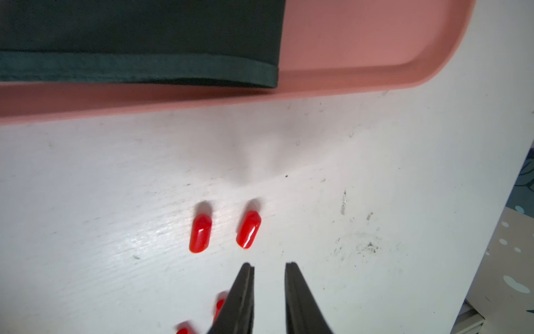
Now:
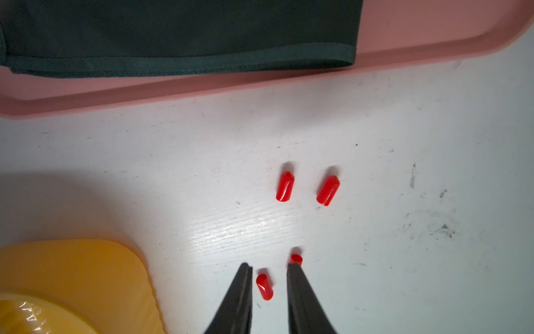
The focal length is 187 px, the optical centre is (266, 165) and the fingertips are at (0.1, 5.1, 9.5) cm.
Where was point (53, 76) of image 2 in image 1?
out of view
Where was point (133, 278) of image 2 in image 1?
out of view
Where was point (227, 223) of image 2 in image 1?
[123, 284]
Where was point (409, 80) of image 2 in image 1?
[340, 107]
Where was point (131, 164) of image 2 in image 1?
out of view
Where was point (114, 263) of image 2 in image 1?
out of view
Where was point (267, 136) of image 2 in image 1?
[169, 172]
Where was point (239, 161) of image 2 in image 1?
[130, 207]
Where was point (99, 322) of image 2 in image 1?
out of view
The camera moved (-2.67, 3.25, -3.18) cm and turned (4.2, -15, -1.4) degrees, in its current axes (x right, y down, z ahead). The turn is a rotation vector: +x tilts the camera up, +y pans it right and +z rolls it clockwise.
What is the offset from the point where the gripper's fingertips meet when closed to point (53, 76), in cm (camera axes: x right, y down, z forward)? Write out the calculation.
Same point in image 1: out of view, so can't triangulate
Depth by eye ≈ 13.0 cm
Right of the camera ≈ -14.8 cm
Down from the camera ≈ -5.8 cm
Offset = (right, down, depth) - fingertips = (-14.8, -5.8, 13.0) - (0.1, 5.1, 9.5) = (-14.9, -10.9, 3.5) cm
Between the fingers? no
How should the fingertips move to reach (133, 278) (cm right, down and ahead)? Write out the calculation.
Same point in image 1: out of view, so can't triangulate
Depth by eye ≈ 16.5 cm
Right of the camera ≈ -11.8 cm
Down from the camera ≈ 9.3 cm
Offset = (right, down, depth) - fingertips = (-11.8, 9.3, 16.5) - (0.1, 5.1, 9.5) = (-11.9, 4.2, 7.0) cm
Between the fingers? no
